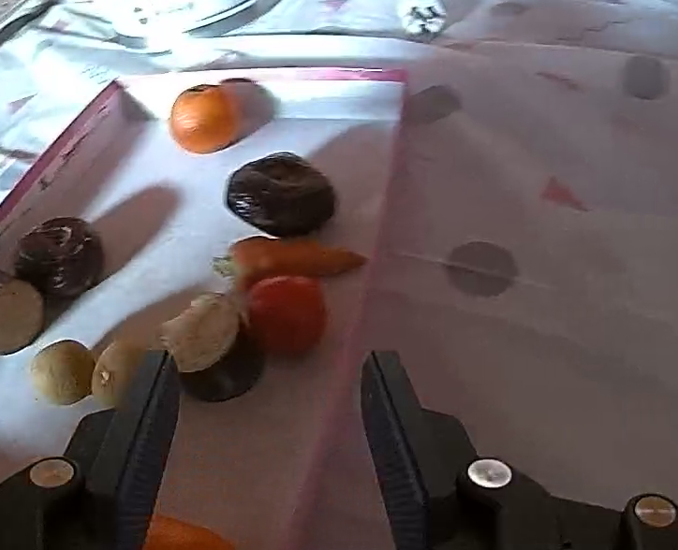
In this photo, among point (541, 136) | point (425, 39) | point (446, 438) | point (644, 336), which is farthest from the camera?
point (425, 39)

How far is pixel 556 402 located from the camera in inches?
7.54

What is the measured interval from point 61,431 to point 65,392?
21mm

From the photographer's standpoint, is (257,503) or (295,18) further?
(295,18)

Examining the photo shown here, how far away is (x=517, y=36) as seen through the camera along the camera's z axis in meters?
0.359

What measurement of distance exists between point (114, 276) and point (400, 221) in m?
0.132

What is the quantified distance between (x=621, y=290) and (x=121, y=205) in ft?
0.797

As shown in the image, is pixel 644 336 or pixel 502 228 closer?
pixel 644 336

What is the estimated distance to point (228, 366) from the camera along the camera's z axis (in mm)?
191

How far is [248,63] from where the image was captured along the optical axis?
0.359m

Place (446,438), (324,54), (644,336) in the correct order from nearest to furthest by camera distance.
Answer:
(446,438)
(644,336)
(324,54)

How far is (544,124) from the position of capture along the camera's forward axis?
0.288 meters

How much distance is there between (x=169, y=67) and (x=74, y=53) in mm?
113

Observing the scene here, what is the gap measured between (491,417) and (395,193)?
119 mm

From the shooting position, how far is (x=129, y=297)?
239 mm

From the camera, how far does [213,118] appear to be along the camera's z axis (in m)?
0.288

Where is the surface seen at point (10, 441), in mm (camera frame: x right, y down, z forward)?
(-126, 70, 194)

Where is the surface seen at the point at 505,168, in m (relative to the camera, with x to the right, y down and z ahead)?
(0.083, -0.050, 0.273)

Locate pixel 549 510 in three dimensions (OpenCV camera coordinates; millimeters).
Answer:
(30, 34, 74)

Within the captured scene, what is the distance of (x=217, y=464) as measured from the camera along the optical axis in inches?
7.33

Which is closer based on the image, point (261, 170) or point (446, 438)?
point (446, 438)

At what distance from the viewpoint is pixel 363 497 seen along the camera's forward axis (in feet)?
0.578

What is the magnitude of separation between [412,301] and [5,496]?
0.176 m
